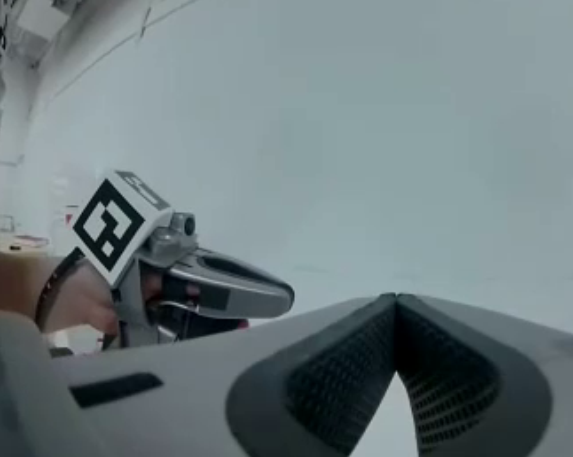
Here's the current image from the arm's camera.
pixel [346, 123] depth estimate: 63.3 cm
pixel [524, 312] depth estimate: 44.0 cm
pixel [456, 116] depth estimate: 47.6 cm
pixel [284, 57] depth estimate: 72.7 cm
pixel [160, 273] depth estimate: 23.5 cm
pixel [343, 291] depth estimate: 68.9 cm
